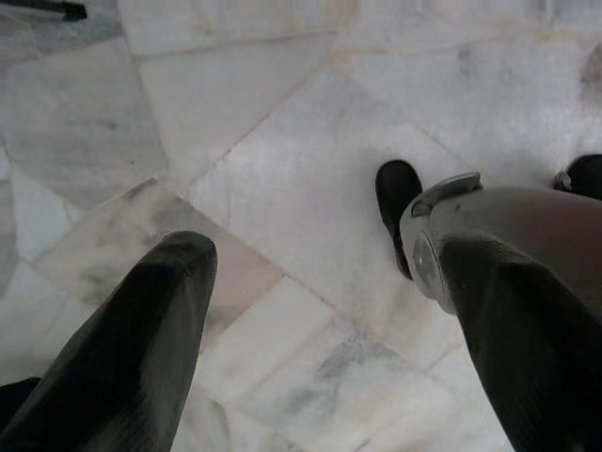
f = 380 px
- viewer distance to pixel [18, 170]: 705 mm.
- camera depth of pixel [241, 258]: 663 mm.
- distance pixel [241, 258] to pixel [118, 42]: 417 mm.
